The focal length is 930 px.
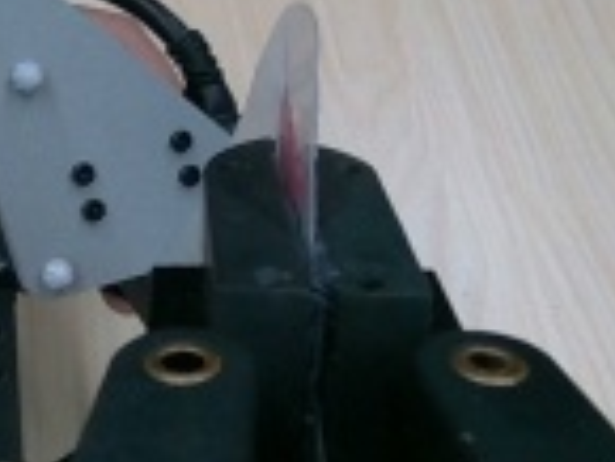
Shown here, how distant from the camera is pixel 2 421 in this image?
21.8cm

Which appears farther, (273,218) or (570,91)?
(570,91)

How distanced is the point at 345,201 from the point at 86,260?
94 mm

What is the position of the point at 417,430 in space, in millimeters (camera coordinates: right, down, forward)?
(9, 16, 79)

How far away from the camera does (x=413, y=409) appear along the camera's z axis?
80mm

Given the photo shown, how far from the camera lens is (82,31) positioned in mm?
171

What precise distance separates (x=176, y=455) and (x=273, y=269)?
0.087 feet

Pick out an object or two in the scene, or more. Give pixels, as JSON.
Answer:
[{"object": "bag", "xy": [286, 108]}]

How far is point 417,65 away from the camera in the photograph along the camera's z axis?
42.7 cm

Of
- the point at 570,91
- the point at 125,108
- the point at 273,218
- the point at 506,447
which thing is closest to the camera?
the point at 506,447

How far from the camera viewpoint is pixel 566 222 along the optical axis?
0.402m

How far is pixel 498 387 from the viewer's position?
7.6cm

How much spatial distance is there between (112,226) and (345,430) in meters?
0.109

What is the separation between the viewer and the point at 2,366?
0.714ft

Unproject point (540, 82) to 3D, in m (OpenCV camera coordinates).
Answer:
(0.106, -0.069, 0.435)

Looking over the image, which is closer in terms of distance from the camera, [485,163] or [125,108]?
[125,108]

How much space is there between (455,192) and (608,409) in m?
0.102

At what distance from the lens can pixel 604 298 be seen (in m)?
0.388
